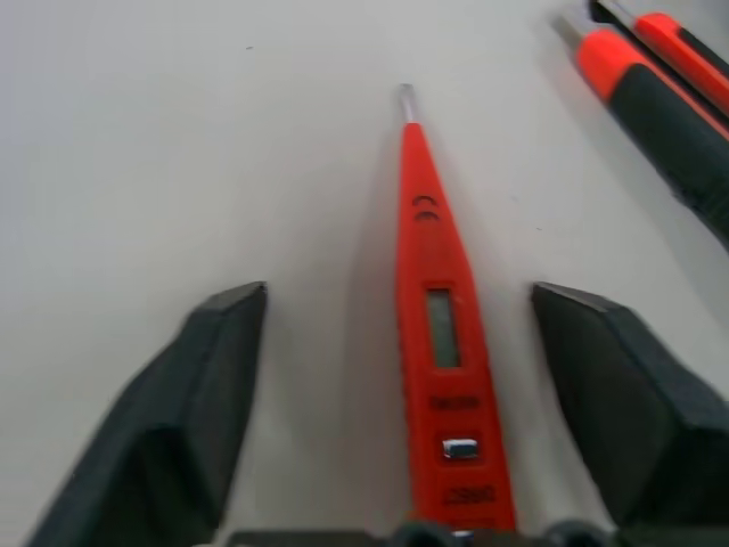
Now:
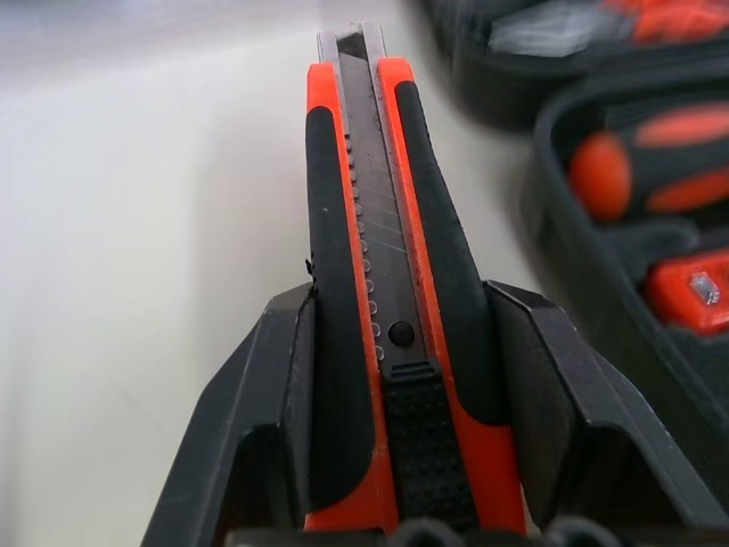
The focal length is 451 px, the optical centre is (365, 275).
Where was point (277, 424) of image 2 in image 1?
on the gripper
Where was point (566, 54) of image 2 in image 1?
out of view
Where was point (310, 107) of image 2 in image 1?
moved
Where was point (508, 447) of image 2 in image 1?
on the gripper
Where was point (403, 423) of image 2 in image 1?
moved
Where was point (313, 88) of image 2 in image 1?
moved
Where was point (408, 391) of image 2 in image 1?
moved
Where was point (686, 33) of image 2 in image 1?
out of view
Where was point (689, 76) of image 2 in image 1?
out of view
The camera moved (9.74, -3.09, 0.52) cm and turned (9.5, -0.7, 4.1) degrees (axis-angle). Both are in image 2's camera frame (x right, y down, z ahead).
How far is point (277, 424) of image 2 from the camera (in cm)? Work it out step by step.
Match in image 1: it moves with the camera, so can't triangulate
Depth by eye ≈ 5.8 cm
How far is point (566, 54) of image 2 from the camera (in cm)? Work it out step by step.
Match in image 1: out of view, so can't triangulate
Depth by eye ≈ 15.1 cm
